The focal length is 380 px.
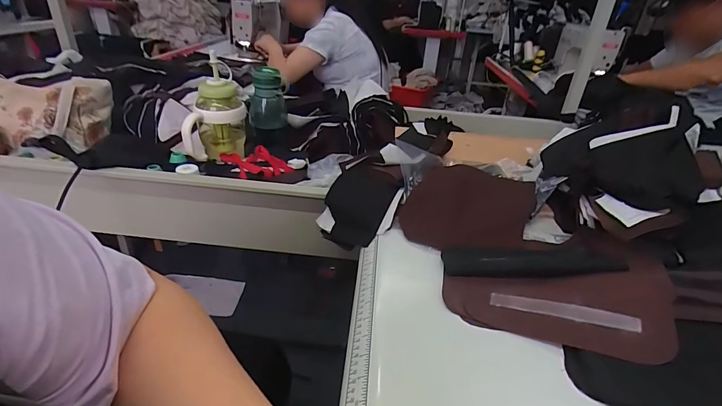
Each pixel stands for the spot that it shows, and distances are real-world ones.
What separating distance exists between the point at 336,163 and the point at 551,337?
0.457 metres

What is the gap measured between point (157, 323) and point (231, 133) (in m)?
0.617

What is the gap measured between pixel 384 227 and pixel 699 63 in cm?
145.5

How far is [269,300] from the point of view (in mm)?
1677

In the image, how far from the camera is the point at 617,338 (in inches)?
15.47

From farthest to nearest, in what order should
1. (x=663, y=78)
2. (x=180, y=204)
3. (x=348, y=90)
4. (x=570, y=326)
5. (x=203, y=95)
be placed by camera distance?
(x=663, y=78)
(x=348, y=90)
(x=203, y=95)
(x=180, y=204)
(x=570, y=326)

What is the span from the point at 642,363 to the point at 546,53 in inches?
68.37

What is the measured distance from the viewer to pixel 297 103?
1117 mm

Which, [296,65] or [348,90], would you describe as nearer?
[348,90]

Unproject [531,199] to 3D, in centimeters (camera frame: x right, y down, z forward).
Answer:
(27.1, -0.5, 61.0)

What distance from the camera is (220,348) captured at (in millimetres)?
295

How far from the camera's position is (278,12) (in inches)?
62.39

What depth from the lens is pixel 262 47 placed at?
1.481 meters

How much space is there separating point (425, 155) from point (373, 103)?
14.15 inches

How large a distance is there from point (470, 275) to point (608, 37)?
1464 millimetres

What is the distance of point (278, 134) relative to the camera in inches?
36.57

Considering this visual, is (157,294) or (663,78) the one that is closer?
(157,294)

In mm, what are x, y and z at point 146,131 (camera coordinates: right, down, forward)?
(-497, -166, 887)

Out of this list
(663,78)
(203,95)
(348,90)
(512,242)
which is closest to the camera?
(512,242)

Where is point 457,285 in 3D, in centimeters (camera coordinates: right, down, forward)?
(12.1, 10.4, 47.9)

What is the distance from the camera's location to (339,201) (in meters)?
0.626

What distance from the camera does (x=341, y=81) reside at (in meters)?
1.535

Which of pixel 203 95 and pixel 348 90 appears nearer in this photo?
pixel 203 95
